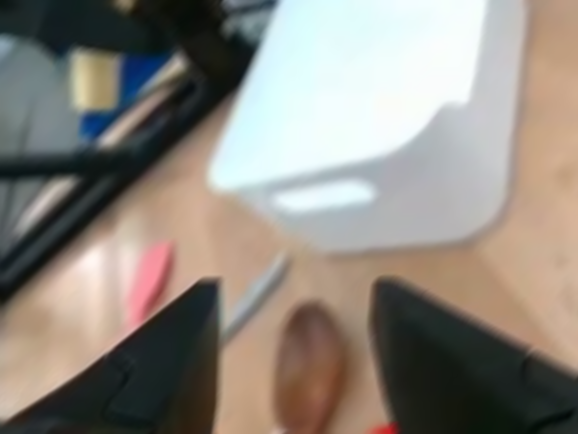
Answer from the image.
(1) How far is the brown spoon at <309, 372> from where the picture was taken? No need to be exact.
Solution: 12 inches
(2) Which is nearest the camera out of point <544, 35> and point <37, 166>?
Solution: Point <544, 35>
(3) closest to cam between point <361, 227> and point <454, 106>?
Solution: Point <454, 106>
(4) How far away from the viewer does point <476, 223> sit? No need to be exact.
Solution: 12 inches
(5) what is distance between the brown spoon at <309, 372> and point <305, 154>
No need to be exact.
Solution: 4 inches
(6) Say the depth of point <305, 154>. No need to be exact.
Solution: 12 inches
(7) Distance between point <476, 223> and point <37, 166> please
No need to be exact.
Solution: 17 inches
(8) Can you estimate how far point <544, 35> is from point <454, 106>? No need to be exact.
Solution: 5 inches
